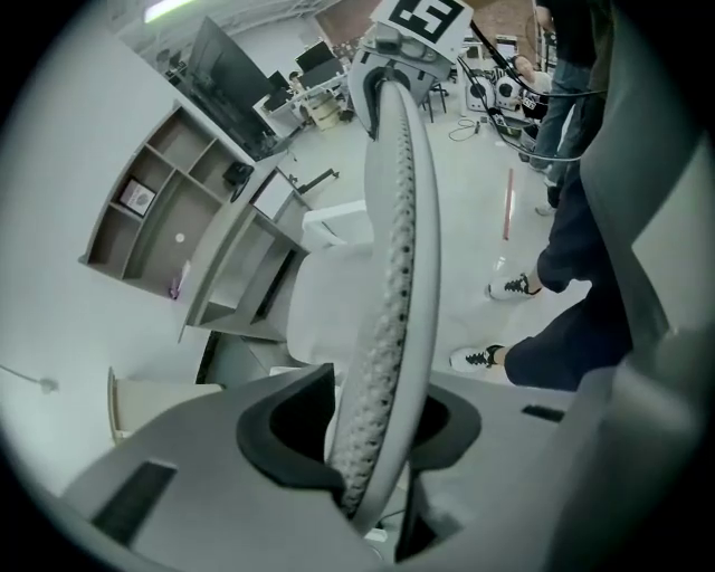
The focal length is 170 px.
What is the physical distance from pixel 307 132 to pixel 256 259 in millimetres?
3053

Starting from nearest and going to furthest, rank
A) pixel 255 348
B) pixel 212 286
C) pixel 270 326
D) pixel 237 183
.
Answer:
pixel 212 286
pixel 237 183
pixel 255 348
pixel 270 326

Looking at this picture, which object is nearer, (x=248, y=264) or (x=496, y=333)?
(x=496, y=333)

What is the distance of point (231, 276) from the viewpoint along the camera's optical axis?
101.5 cm

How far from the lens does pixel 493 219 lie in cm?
81.4

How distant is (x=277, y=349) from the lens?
111.1 cm

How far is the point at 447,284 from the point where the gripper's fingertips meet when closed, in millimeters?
886

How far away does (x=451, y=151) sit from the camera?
3.526ft

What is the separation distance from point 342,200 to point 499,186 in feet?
4.014

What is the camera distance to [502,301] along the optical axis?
2.299 feet

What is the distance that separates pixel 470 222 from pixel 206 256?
1429 millimetres

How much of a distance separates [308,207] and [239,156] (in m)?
0.524

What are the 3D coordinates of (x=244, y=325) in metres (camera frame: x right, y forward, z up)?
(-0.704, 0.954, -0.264)

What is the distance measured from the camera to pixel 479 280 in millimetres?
774

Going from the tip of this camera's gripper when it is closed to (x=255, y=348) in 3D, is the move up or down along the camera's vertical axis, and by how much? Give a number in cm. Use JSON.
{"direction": "down", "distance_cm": 35.9}

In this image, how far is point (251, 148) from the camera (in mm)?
1069

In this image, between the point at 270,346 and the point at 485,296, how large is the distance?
1.371 m

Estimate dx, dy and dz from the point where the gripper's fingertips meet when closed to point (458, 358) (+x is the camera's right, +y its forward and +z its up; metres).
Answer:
(0.481, 0.571, -0.292)

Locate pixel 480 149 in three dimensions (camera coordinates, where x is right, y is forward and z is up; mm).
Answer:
(1042, 964, 1116)

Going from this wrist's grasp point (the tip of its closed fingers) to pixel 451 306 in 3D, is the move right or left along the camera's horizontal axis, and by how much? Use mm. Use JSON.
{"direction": "right", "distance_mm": 500}

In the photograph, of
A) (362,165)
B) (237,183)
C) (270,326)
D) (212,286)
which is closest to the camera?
(212,286)

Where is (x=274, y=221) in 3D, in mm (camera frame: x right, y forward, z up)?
(-407, 784, 320)

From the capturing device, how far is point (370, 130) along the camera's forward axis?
0.176m

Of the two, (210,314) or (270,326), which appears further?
(270,326)

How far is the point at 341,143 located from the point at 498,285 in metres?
2.307

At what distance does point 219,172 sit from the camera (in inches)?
28.49

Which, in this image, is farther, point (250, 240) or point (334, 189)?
point (334, 189)
